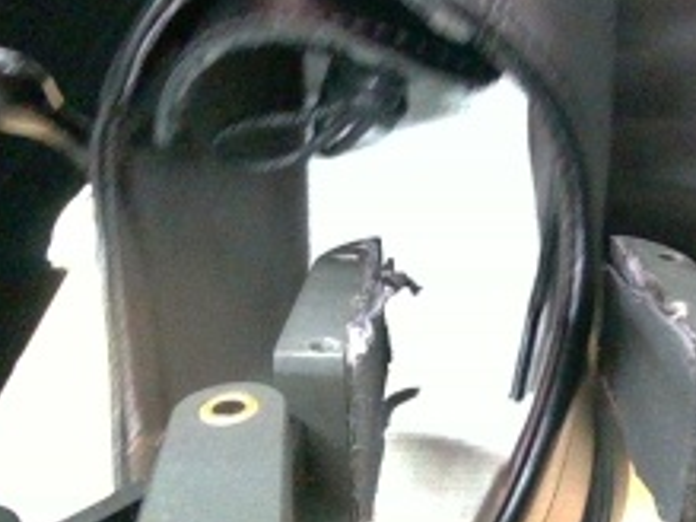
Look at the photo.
Is the distance from the camera to the point at (592, 326) smaller than the distance from the camera to the point at (144, 510)?
1: Yes
2: No
Answer:
2: No
I'd like the distance from the camera to the point at (576, 163).
1: 83 millimeters
2: 50 millimeters
Answer:
1: 83 millimeters
What's the spatial distance between the point at (332, 297) and the point at (144, 510)?
1: 18 millimeters
2: 9 millimeters
3: 36 millimeters
4: 5 millimeters
Answer:
3: 36 millimeters
How far is the point at (278, 434) from me, looking through this camera?
1: 148 millimeters
2: 34 millimeters
3: 309 millimeters
4: 71 millimeters
Answer:
4: 71 millimeters
So how far is the point at (592, 326) from the point at (576, 163)?
1: 22 millimeters
2: 12 millimeters
Answer:
1: 22 millimeters
I'd like the distance from the camera to the point at (688, 444).
1: 73 millimeters
2: 36 millimeters
Answer:
1: 73 millimeters
